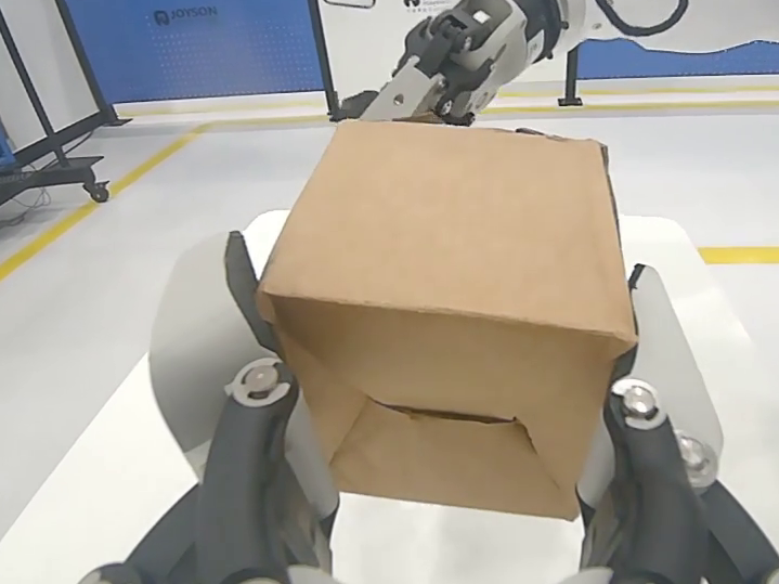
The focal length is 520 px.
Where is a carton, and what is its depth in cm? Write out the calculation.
Pixel: (453, 257)
Opposite edges: (256, 295), (636, 336)
Size in pixels = sqrt((636 - 256)^2 + (336 - 295)^2) = 382 px
Physical size: about 7.4 cm
Distance = focal length * physical size / size in pixels = 520 * 7.4 / 382 = 10.1 cm
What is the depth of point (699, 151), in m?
2.390
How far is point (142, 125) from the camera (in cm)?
322.6
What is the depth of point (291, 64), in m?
3.019
